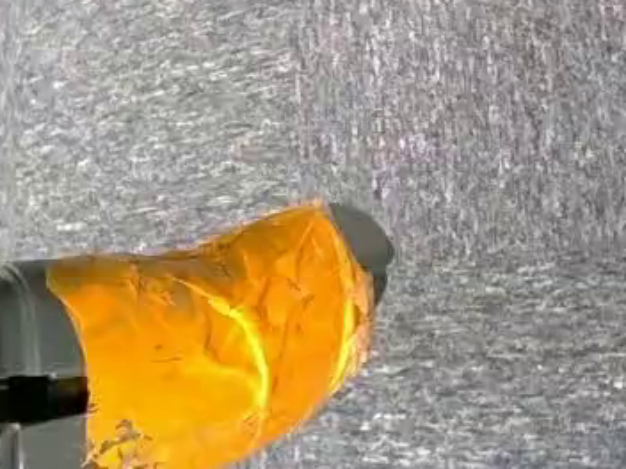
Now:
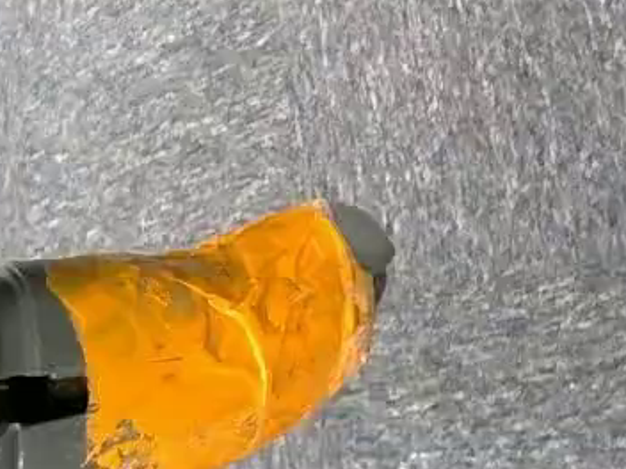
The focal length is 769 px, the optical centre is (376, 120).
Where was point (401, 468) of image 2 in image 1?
[364, 426]
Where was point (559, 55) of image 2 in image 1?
[567, 41]
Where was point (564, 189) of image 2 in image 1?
[556, 175]
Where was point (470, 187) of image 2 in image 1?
[462, 162]
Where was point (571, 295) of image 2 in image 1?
[550, 280]
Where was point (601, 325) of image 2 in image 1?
[575, 313]
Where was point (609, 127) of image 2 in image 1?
[607, 119]
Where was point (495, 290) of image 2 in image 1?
[476, 266]
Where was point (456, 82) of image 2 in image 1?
[460, 56]
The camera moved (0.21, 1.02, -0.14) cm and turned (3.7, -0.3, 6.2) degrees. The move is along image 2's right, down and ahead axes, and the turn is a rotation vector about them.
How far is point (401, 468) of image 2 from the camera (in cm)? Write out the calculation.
Match in image 1: (364, 426)
Lens distortion: small
With the camera's turn undone = (364, 426) rotated by (-3.7, 0.3, -6.2) degrees = (405, 484)
Parallax in y = 484 − 468 = 16 px
Pixels from centre = 484 − 120 = 364 px
Depth = (focal length × move down − pixels from centre × move ahead) / parallax = (769 × 1.02 − 364 × (-0.14)) / 16 = (784.38 − (-50.96)) / 16 = 835.34 / 16 = 52.2 cm
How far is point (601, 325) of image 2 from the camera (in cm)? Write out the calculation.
Match in image 1: (575, 313)
Lens distortion: small
With the camera's turn undone = (575, 313) rotated by (-3.7, 0.3, -6.2) degrees = (606, 343)
Parallax in y = 343 − 325 = 18 px
Pixels from centre = 343 − 120 = 223 px
Depth = (focal length × move down − pixels from centre × move ahead) / parallax = (769 × 1.02 − 223 × (-0.14)) / 18 = (784.38 − (-31.22)) / 18 = 815.6 / 18 = 45.3 cm
